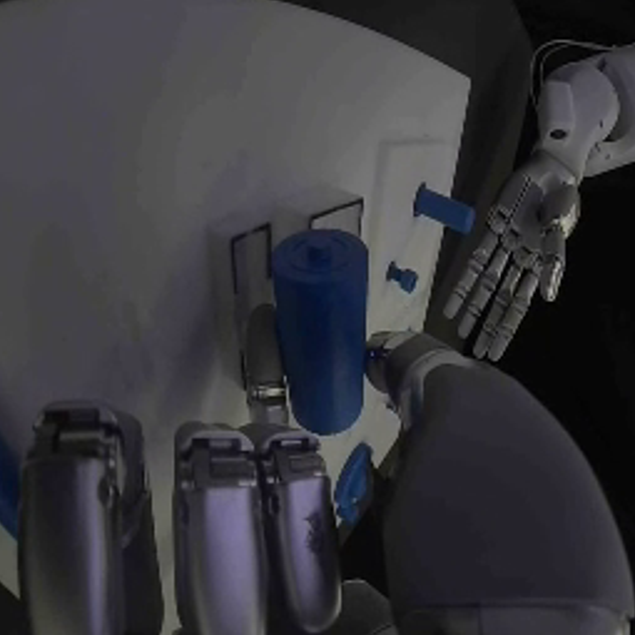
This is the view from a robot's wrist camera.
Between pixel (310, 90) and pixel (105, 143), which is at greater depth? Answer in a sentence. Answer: Pixel (310, 90) is further away.
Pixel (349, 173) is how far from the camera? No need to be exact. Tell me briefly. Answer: Maybe 17 cm.
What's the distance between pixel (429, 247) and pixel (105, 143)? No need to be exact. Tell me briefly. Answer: Just about 27 cm.
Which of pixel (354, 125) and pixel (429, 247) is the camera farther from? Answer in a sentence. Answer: That's pixel (429, 247).
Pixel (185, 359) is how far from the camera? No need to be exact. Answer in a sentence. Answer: It's roughly 12 cm from the lens.
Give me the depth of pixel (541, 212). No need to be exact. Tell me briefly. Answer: About 30 cm.
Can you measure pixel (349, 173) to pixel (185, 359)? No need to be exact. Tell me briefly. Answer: Somewhere around 11 cm.
